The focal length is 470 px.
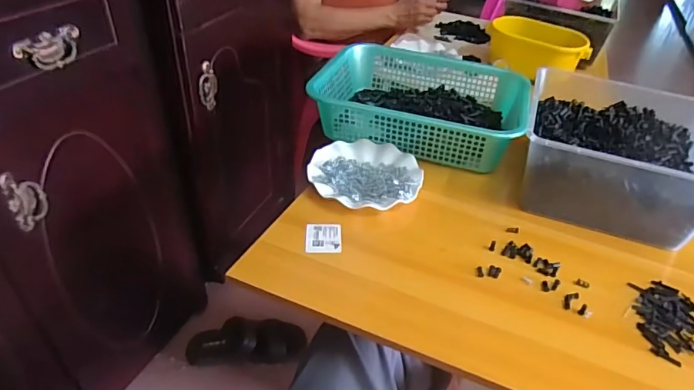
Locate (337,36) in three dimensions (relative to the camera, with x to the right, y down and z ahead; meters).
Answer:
(-0.021, -0.440, 1.318)

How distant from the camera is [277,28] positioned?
41.25 inches

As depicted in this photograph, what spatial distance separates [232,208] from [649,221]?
2.789 feet

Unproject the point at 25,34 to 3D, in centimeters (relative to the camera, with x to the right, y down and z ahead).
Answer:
(-38.0, -19.1, 59.4)

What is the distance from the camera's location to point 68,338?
0.819 metres

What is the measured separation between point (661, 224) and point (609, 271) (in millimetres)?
107

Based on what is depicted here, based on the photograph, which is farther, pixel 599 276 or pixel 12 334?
pixel 12 334

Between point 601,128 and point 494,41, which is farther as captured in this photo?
point 494,41

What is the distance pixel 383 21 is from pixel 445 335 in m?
0.982

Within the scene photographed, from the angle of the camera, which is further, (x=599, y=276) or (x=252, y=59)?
(x=252, y=59)

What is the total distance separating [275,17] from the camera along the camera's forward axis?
102.9 cm

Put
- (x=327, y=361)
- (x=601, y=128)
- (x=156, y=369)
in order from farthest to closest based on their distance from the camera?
(x=156, y=369) → (x=601, y=128) → (x=327, y=361)

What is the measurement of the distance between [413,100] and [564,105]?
292 mm

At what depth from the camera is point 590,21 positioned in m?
1.200

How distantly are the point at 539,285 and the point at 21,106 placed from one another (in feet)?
2.284

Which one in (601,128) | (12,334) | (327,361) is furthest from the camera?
(601,128)

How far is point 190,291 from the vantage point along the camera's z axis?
108.8cm

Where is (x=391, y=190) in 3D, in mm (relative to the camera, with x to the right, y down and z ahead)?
(72, -7, 728)

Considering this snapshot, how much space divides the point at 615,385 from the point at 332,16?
1113 mm

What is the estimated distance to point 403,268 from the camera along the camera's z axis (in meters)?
0.636

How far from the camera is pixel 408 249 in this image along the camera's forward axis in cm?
66.2

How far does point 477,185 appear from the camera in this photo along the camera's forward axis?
2.699 ft

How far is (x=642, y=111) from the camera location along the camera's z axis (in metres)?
0.812
